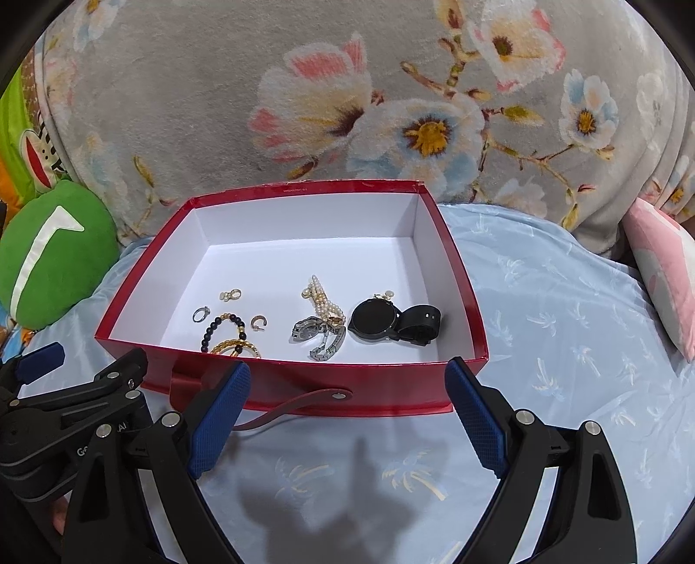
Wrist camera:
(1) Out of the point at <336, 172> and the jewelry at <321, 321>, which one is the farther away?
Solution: The point at <336, 172>.
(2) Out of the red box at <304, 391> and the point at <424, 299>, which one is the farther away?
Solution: The point at <424, 299>.
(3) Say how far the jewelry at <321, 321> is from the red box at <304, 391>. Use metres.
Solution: 0.101 m.
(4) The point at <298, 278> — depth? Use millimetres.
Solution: 326 mm.
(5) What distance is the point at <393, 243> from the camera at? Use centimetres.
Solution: 36.6 cm.
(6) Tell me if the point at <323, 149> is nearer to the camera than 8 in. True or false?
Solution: False.
